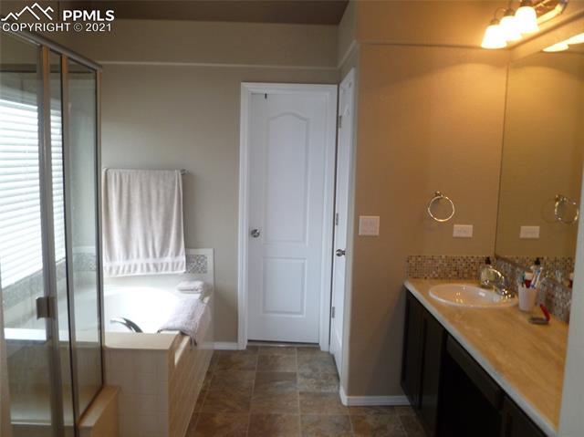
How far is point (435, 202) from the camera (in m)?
2.77
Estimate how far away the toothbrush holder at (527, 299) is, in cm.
234.2
